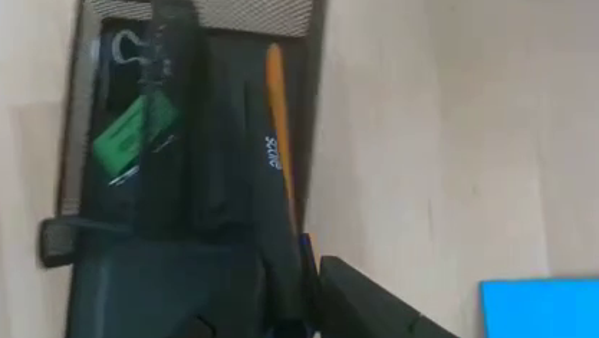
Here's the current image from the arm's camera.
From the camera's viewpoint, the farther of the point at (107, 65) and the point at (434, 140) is the point at (434, 140).
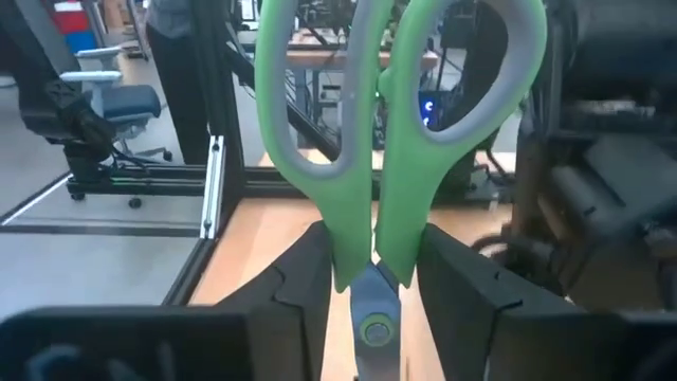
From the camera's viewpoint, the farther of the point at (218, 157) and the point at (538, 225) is the point at (218, 157).
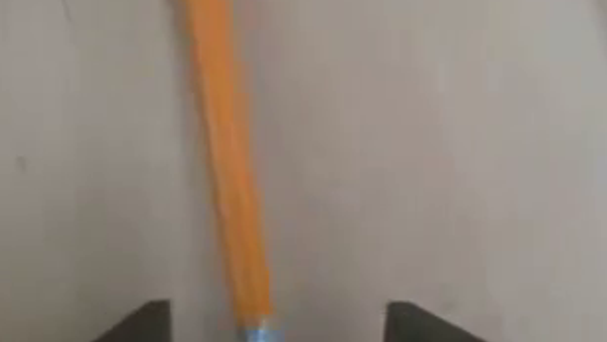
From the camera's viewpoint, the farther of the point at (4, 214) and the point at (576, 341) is the point at (576, 341).
